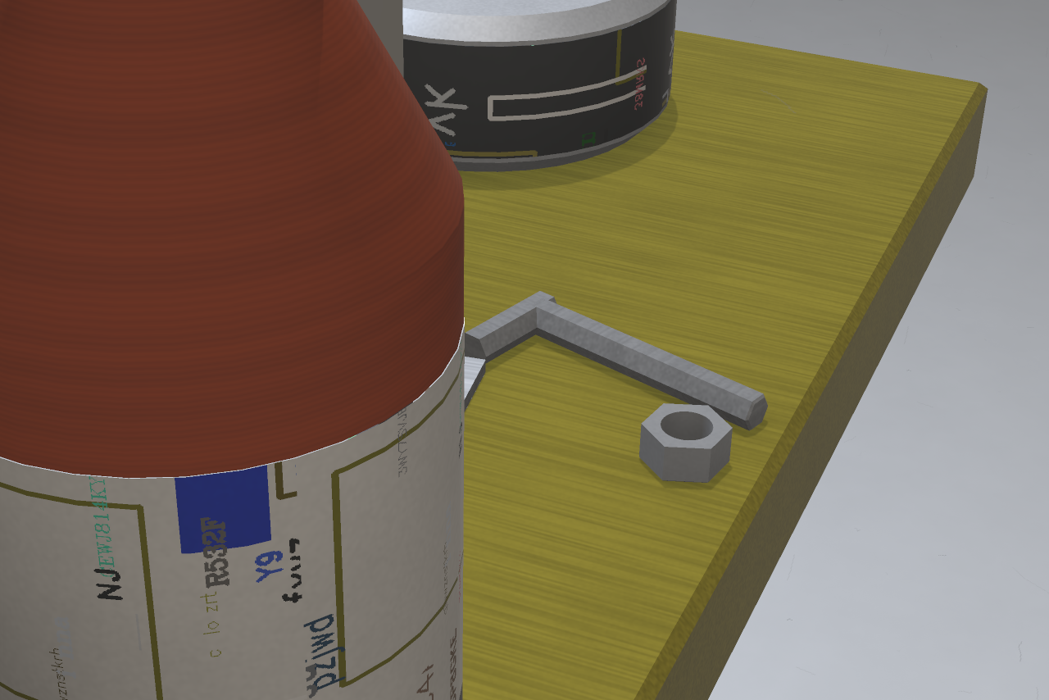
The spot at pixel 202,675 and the nut @ 685,443: which of them is farther from the lens?
1: the nut @ 685,443
2: the spot at pixel 202,675
-> 1
I'd like to know the distance between the nut @ 685,443 and the hex key @ 615,356.
1: 70 mm
2: 314 mm
3: 33 mm
4: 148 mm
-> 3
Give me the range from the camera to the hex key @ 615,356.
1: 327 mm
2: 220 mm
3: 148 mm
4: 99 mm
-> 1
